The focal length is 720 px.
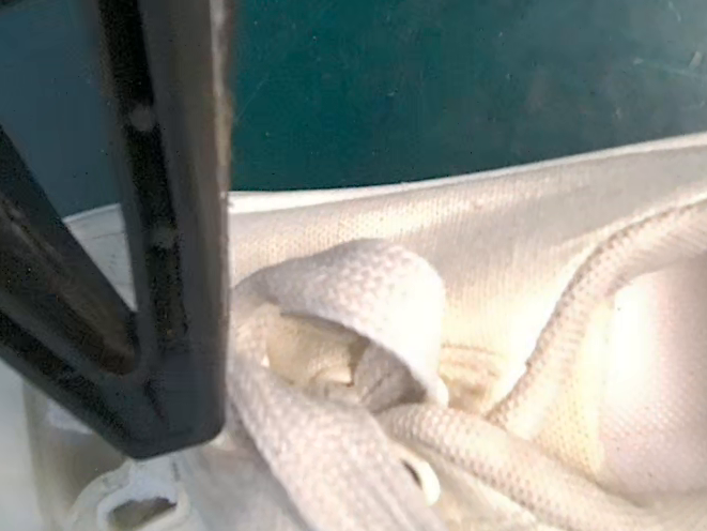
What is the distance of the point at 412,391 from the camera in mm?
106

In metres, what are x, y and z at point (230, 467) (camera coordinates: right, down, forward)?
(-0.018, 0.028, 0.110)

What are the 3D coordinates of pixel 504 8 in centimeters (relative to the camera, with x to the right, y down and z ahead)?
(3.9, -6.2, 18.0)

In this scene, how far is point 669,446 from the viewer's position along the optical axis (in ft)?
0.48

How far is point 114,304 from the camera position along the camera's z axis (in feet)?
0.33

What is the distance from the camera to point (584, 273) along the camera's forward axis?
4.05 inches

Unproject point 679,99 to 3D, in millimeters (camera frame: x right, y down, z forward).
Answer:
(80, -38, 172)

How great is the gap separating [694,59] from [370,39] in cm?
8.1

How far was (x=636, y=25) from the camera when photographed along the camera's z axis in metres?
0.17

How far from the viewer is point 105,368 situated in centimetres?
9.7

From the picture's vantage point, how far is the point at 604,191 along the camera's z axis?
110 millimetres

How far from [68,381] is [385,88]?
0.12 m

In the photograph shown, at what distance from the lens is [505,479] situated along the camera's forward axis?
0.10 m

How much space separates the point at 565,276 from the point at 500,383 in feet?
0.06

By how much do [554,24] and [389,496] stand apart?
0.12m

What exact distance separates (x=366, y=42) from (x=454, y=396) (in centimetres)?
11.0

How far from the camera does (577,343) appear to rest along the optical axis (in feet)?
0.34
